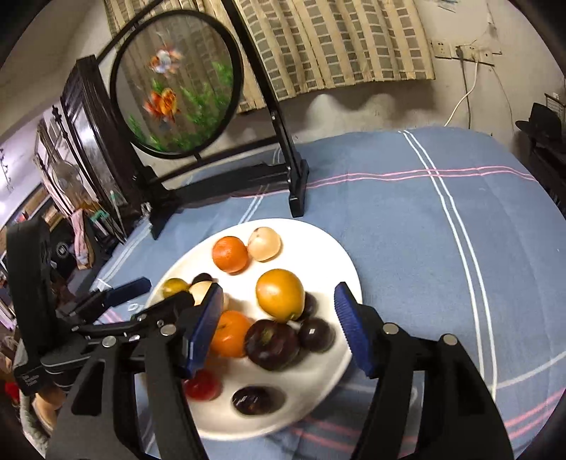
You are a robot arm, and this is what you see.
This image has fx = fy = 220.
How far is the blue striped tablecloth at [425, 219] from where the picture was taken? Around 0.21 meters
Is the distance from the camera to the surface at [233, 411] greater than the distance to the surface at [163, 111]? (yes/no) No
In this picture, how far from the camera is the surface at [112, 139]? Around 1.07 meters
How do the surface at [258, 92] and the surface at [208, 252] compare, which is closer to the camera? The surface at [208, 252]
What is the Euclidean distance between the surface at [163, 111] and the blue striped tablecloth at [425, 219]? Around 0.45 meters
